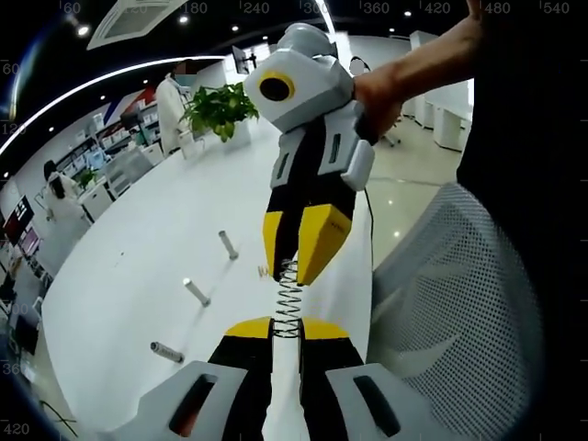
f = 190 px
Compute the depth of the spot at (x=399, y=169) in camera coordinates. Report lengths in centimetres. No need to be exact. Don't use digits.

two hundred four centimetres

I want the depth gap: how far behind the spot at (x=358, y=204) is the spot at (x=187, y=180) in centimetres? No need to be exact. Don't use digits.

twenty-seven centimetres

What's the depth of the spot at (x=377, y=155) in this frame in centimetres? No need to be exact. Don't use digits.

two hundred forty-three centimetres

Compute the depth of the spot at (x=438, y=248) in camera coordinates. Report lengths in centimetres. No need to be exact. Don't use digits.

fifteen centimetres

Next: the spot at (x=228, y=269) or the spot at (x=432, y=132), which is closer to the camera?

the spot at (x=228, y=269)

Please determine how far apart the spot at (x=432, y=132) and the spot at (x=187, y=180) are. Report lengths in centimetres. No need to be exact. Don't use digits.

four hundred eighty-six centimetres

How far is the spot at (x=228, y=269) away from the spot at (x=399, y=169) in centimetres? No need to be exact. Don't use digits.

two hundred forty centimetres

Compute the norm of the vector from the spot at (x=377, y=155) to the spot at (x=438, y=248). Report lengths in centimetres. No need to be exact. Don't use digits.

two hundred seventy-five centimetres

